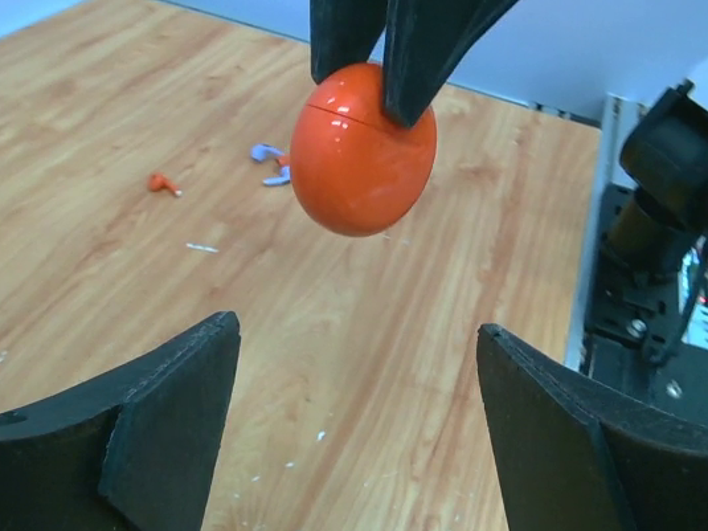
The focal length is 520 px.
Order point 88,150 and point 633,236 by distance to the camera: which is closest? Return JSON.
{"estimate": "point 633,236"}

Taking point 115,307 as the reference, how far behind it is point 33,20 in depth in cm? Return JSON.
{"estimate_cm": 31.2}

Please determine how far apart point 633,236 and point 115,307 are. Use cm. Return JSON.
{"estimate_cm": 40.6}

which of point 655,200 and point 369,505 does the camera see from farther away
Return JSON.
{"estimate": "point 655,200"}

Range to point 351,176 in cm? Return JSON.
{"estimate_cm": 13.5}

What is the direct line distance between point 655,200 and point 33,20 in cm? Return JSON.
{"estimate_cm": 77.8}

How much distance lies between point 88,150 and point 351,176, point to point in cm? Return JSON.
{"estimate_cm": 45.0}

